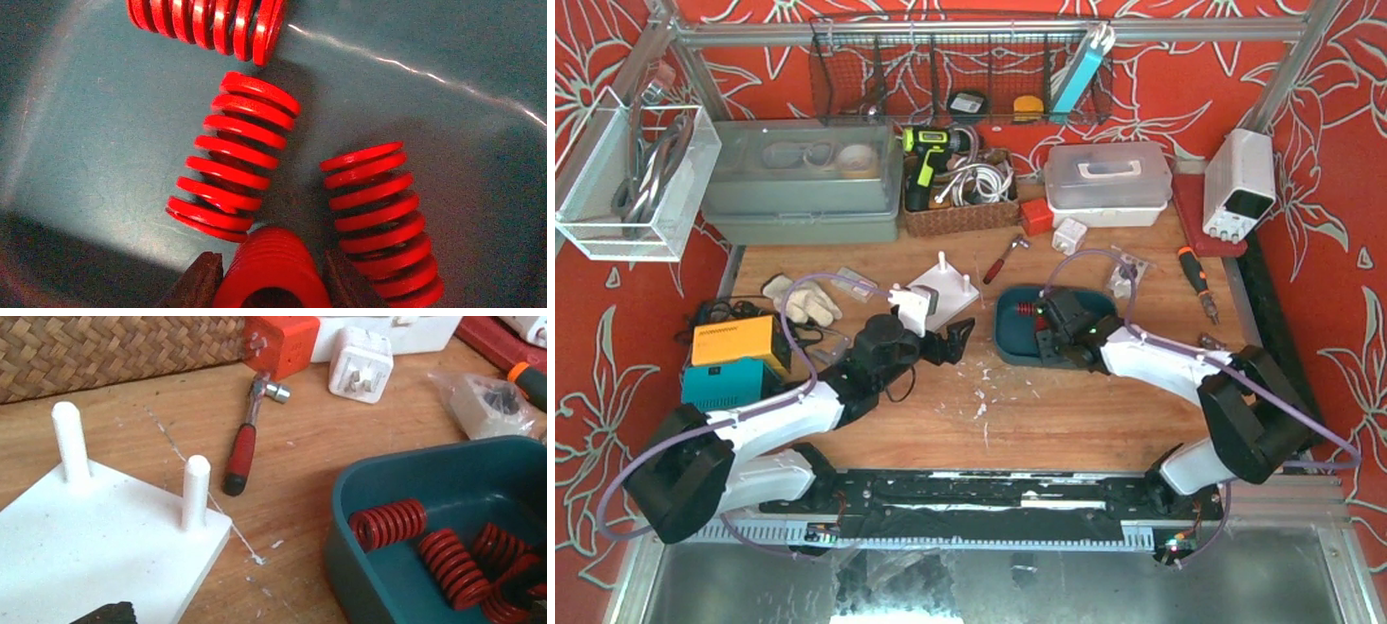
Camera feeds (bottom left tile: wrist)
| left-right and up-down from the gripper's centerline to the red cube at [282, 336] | 49 mm left, 22 mm up. |
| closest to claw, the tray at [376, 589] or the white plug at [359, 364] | The tray. |
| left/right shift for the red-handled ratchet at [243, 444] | 71 mm left. |
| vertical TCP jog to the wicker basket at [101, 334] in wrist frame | 34 mm up. |
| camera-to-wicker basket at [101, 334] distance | 315 mm. |
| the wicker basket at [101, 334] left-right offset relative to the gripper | 179 mm left. |
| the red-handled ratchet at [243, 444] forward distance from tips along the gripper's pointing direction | 230 mm. |
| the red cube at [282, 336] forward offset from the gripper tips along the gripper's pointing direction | 340 mm. |
